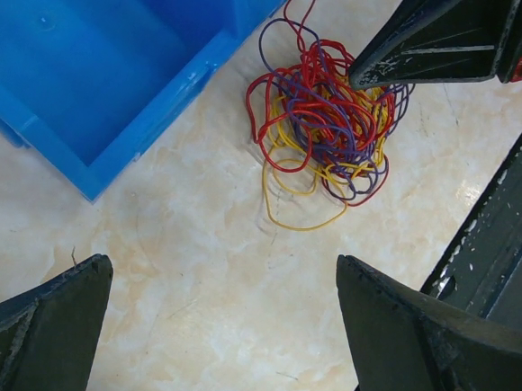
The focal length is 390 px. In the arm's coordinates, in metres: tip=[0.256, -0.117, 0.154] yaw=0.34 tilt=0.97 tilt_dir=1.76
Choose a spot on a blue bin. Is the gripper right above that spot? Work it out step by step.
Blue bin: at (79, 72)
Where the gripper would land: (181, 257)
Offset right in the picture ≈ -0.075 m
Offset up in the picture ≈ 0.132 m
Picture right, in the arm's axes = (cos(yaw), sin(yaw)) = (cos(0.34), sin(0.34)) = (0.943, 0.333)
Picture up, in the arm's axes = (-sin(yaw), cos(yaw)) = (-0.333, 0.943)
Move = offset right · picture right + offset up · picture up = -0.075 · (0.943, 0.333) + 0.132 · (-0.333, 0.943) = (-0.115, 0.100) m
Goal = tip + move = (0.256, -0.117) + (-0.115, 0.100) = (0.141, -0.017) m
Distance to move = √((-0.115)² + 0.100²) = 0.152 m
Lined up (within 0.02 m)? 0.152 ≥ 0.02, so no
